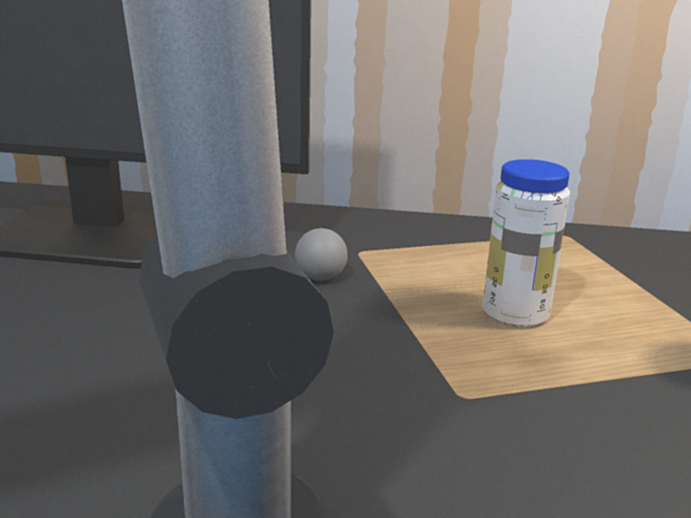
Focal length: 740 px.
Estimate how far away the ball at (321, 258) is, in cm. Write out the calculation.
Physical span: about 5.4 cm
Edge pixels: (321, 229), (321, 280)
Span in the image = 280 - 229 = 51 px
Distance from the camera = focal length * physical span / span in the image = 740 * 5.4 / 51 = 78.4 cm
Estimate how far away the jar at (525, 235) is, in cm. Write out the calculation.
Physical span: about 16.1 cm
Edge pixels: (512, 326), (537, 159)
Span in the image = sqrt((537 - 512)^2 + (326 - 159)^2) = 169 px
Distance from the camera = focal length * physical span / span in the image = 740 * 16.1 / 169 = 70.5 cm
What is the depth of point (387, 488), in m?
0.509
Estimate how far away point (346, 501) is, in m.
0.496
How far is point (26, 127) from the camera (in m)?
0.859
